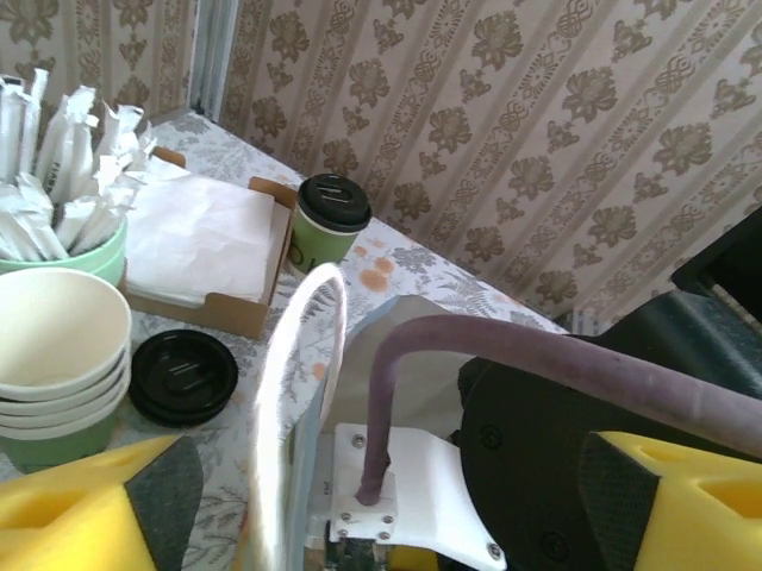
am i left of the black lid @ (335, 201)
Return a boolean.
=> false
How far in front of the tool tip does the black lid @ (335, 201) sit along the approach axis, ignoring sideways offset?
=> About 43.6 centimetres, forward only.
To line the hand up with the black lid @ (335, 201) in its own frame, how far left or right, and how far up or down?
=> It's 5.9 centimetres to the left and 6.9 centimetres down in the gripper's frame.
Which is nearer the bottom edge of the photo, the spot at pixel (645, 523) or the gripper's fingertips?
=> The spot at pixel (645, 523) is closer to the bottom edge than the gripper's fingertips.
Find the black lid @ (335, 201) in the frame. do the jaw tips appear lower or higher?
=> The jaw tips are lower in the frame.
